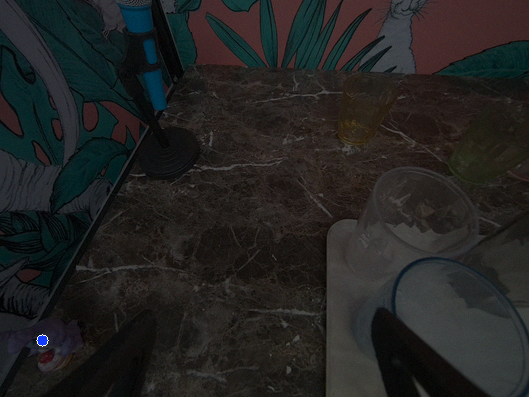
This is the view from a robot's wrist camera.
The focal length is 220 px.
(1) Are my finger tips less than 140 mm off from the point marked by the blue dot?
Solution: nope
